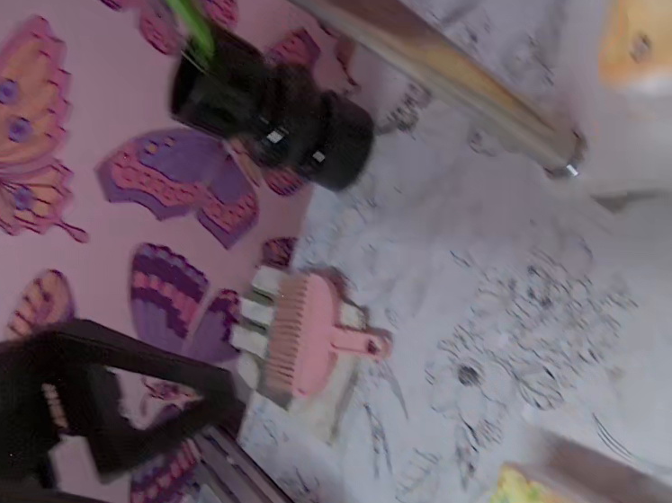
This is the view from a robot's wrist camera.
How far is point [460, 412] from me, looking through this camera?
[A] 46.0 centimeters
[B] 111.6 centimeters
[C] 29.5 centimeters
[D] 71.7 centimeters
A
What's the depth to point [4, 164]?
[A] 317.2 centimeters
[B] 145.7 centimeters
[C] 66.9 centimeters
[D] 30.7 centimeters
C
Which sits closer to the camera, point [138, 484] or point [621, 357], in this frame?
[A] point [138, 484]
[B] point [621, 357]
B
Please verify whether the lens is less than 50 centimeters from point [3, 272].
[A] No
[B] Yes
A
